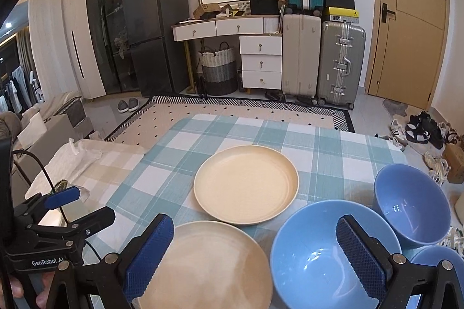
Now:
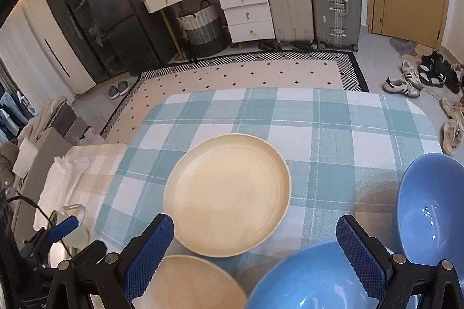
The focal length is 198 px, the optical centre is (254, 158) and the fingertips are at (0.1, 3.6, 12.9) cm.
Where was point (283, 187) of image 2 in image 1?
[291, 185]
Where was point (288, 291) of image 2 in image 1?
[294, 252]
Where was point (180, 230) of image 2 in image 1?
[205, 206]
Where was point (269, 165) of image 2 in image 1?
[282, 170]
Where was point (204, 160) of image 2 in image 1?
[231, 160]
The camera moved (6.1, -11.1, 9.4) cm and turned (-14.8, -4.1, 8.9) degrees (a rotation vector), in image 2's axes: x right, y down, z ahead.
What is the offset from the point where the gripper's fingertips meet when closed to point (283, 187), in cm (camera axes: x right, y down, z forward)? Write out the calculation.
In image 1: (291, 185)
Lens distortion: small
Without the rotation = (291, 185) rotated by (14.8, 4.1, -8.9) degrees = (306, 126)
Shift in y = 126 - 187 = -61 px
Pixels from centre = 126 - 158 = -32 px
Depth = (focal length * move down - pixels from centre * move ahead) / shift = (198 * (-11.1) - (-32) * 9.4) / (-61) = (-2197.8 - (-300.8)) / (-61) = -1897 / (-61) = 31.1 cm
Right of the camera = (x - centre x) * depth / focal length = (283 - 254) * 31.1 / 198 = 4.6 cm
Down from the camera = (y - centre y) * depth / focal length = (187 - 158) * 31.1 / 198 = 4.6 cm
From the fingertips = (right, down, depth) - fingertips = (4.6, 4.6, 31.1) - (0.1, 3.6, 12.9) = (4.5, 1.0, 18.2) cm
Would closing now pinch that exact spot? no
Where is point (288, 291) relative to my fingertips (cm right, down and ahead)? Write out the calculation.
In image 1: (294, 252)
Lens distortion: too large to triangulate
Depth by eye ≈ 19.8 cm
Right of the camera ≈ 4.1 cm
Down from the camera ≈ 16.0 cm
From the fingertips = (right, down, depth) - fingertips = (4.1, 16.0, 19.8) - (0.1, 3.6, 12.9) = (4.0, 12.4, 6.9) cm
Would closing now pinch that exact spot? no
